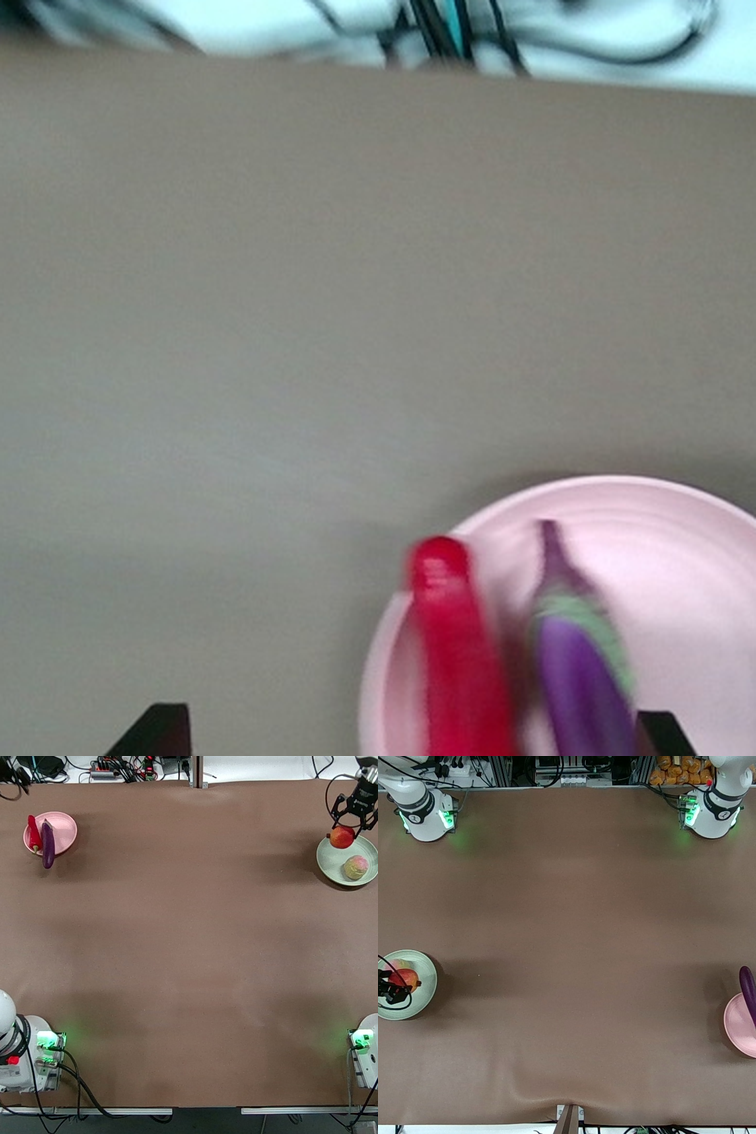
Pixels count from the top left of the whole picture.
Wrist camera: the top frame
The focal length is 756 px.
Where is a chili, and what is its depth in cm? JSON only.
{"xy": [465, 714], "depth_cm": 28.4}
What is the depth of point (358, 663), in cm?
33.7
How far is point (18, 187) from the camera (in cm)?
35.7
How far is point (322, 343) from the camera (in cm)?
34.3
